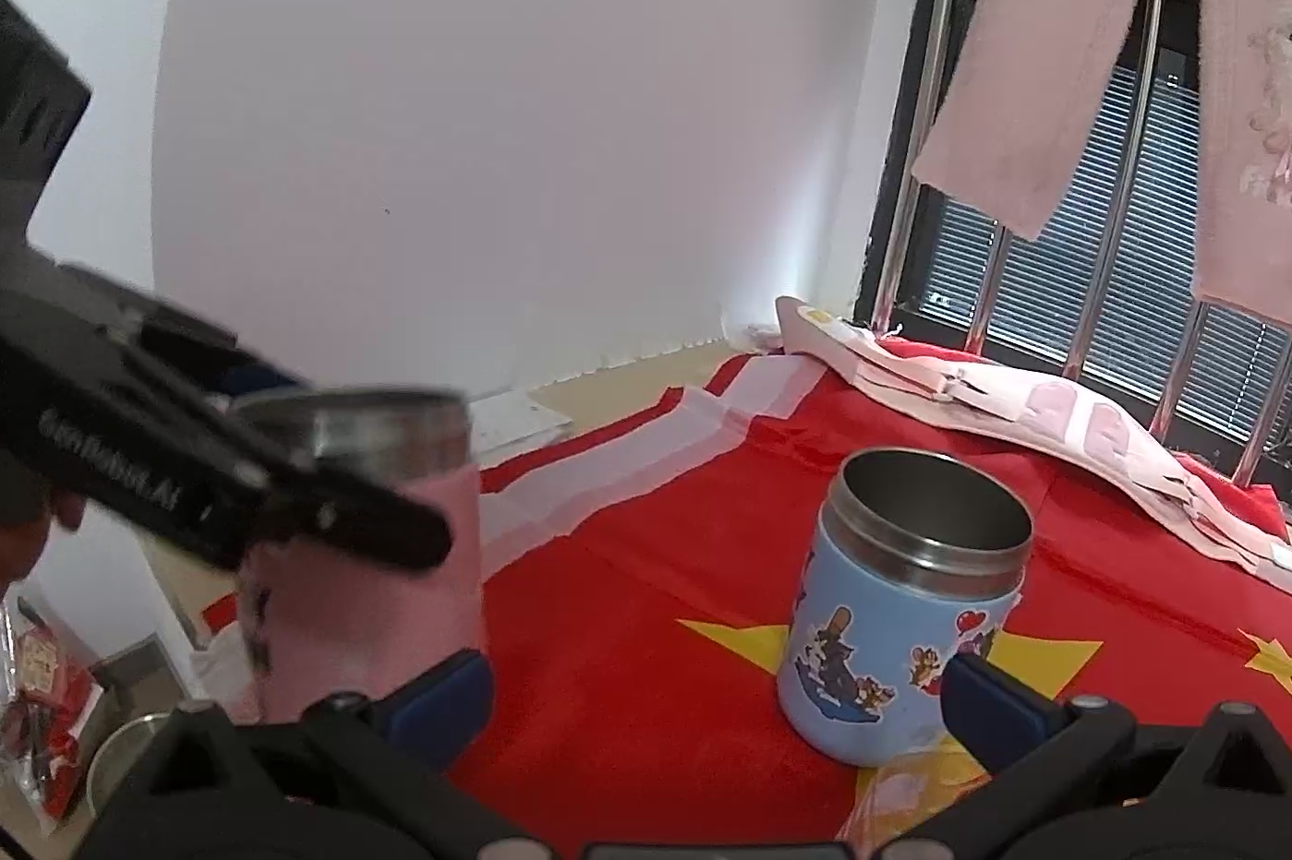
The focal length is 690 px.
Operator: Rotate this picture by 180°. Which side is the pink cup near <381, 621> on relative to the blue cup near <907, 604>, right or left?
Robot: right
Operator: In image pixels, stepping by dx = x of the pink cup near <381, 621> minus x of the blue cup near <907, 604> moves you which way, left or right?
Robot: left
